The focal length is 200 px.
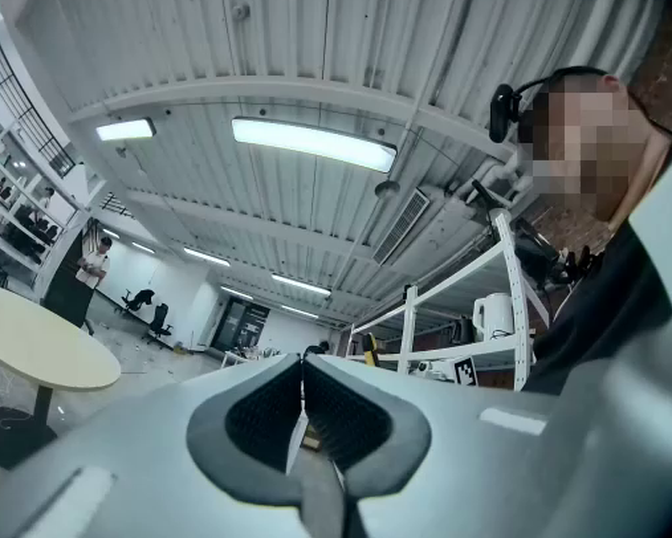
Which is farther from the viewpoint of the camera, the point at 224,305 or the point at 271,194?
the point at 224,305

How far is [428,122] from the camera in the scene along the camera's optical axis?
3.605ft

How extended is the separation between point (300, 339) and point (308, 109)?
4768mm

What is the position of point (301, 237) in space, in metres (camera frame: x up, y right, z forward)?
(0.444, -0.485, 2.782)

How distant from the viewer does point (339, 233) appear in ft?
9.015

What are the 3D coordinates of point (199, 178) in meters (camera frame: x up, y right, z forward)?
(1.261, -1.854, 2.188)

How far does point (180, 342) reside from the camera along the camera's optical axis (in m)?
3.982

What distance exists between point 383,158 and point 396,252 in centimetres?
136.0

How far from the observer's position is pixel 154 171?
2.138m

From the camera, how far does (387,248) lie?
232.5cm

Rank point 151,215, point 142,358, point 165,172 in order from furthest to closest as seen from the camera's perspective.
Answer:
point 151,215, point 142,358, point 165,172

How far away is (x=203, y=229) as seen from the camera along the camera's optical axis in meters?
3.569

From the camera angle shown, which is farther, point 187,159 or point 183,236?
point 183,236

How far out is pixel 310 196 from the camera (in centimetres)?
221.0

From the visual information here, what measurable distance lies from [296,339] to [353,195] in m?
3.971

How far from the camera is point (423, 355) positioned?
124.5 centimetres

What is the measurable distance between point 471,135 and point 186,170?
3.151 m

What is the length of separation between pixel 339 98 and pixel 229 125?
1.151m

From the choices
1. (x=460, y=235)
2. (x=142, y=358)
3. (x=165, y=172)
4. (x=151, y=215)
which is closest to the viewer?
(x=460, y=235)

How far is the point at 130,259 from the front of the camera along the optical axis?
4014 millimetres

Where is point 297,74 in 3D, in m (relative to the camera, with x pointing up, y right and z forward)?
(1.393, -0.217, 1.049)

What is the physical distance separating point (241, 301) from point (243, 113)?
14.624 feet

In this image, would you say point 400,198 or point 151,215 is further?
point 151,215
